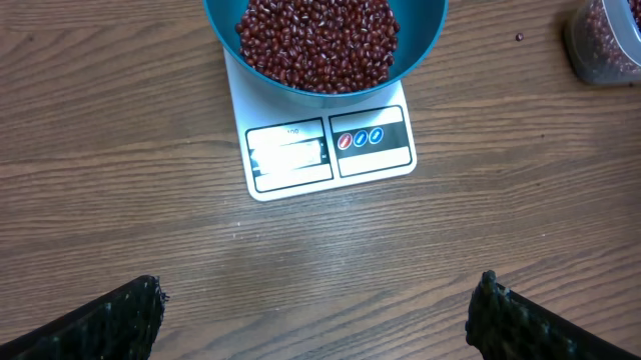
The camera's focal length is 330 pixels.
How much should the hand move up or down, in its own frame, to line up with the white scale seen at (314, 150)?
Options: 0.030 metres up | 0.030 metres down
0.030 metres down

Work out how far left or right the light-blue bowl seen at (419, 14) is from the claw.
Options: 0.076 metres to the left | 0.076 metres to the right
0.076 metres to the right

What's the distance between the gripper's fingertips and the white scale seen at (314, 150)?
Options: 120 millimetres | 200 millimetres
200 millimetres

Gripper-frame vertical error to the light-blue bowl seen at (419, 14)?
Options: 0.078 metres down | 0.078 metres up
0.078 metres up

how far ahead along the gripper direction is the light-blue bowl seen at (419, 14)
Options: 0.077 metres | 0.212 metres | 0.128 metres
0.212 metres

